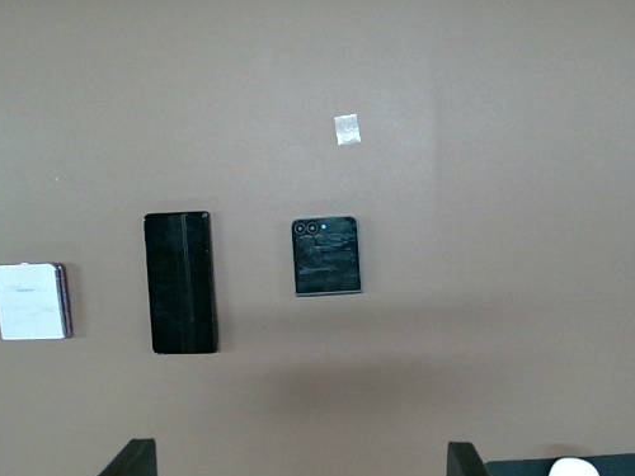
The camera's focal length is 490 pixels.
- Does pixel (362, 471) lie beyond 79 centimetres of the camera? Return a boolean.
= false
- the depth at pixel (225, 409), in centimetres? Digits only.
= 55.6
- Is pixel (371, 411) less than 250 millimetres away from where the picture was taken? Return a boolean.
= false
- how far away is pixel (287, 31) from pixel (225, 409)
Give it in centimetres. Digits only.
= 42.0
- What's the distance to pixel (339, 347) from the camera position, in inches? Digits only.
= 21.4
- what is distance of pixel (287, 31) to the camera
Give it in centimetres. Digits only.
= 52.7
